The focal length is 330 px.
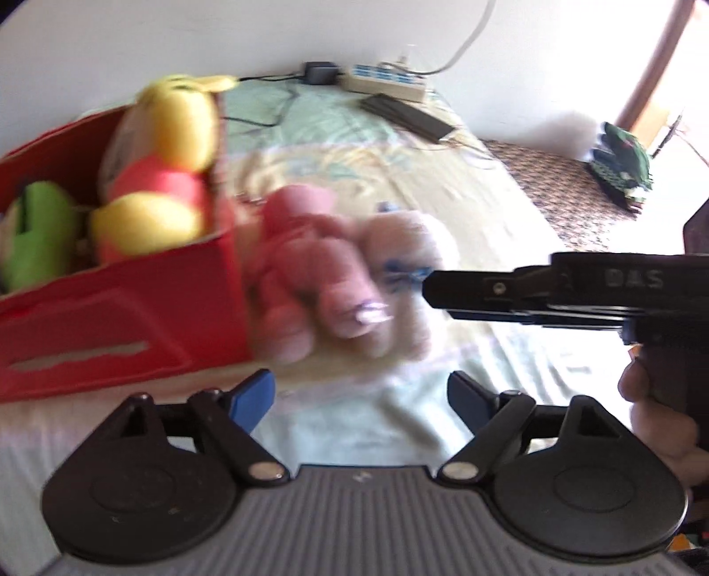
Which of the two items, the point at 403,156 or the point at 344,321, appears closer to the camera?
the point at 344,321

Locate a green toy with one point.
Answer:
[38,235]

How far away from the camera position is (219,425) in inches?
2.96

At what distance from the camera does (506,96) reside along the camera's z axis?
726 mm

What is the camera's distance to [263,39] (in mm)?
465

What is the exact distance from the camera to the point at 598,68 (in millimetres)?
663

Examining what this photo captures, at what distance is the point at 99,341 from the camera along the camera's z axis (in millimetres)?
142

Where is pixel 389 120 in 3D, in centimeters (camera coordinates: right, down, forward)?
(3.8, -28.4, 48.4)

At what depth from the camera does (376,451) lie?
211 millimetres

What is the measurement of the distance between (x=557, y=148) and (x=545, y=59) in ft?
1.217

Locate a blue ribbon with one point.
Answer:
(403, 274)

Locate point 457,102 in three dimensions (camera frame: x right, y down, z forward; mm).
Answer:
(232, -492, 717)

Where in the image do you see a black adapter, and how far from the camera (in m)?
(317, 74), 0.513 m

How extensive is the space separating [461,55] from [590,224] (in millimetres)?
521

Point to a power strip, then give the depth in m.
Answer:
(385, 81), 0.517 m

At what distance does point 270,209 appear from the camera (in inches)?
10.48

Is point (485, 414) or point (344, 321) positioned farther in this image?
point (344, 321)

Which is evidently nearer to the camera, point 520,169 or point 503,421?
point 503,421

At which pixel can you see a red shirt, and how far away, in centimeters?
[168,179], 14.2 centimeters

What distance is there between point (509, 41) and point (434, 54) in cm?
22.0

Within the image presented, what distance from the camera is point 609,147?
0.792m

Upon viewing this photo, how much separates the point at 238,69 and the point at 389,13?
0.323 m

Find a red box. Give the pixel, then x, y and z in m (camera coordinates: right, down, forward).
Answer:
[131, 318], at (-0.123, 0.012, 0.141)
